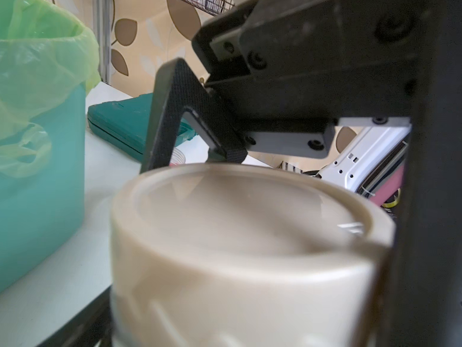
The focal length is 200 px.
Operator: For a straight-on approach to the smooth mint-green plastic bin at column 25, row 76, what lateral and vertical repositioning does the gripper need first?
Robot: left: 0.140m, up: 0.079m
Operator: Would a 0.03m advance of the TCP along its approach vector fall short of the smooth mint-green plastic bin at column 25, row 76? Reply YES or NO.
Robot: YES
